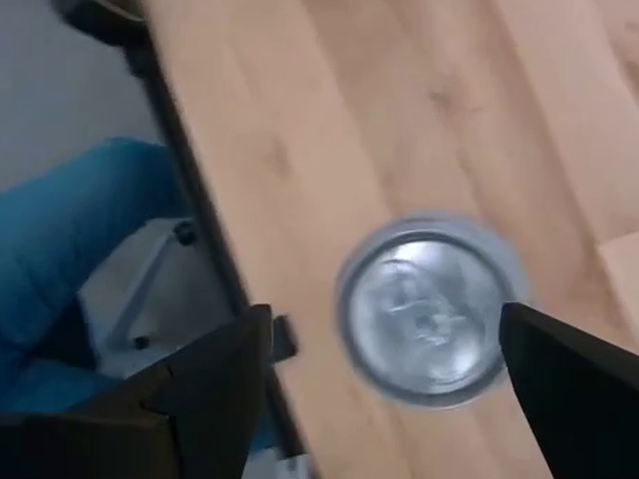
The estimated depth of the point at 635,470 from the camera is 6.0cm.
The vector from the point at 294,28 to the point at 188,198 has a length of 12.5cm.
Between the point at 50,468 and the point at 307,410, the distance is 24.5cm.
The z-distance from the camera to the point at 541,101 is 22.7cm.
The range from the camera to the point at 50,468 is 4.0cm.
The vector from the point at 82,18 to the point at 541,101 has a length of 26.8cm.
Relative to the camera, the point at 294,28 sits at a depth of 27.5cm.
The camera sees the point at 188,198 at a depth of 29.9cm.
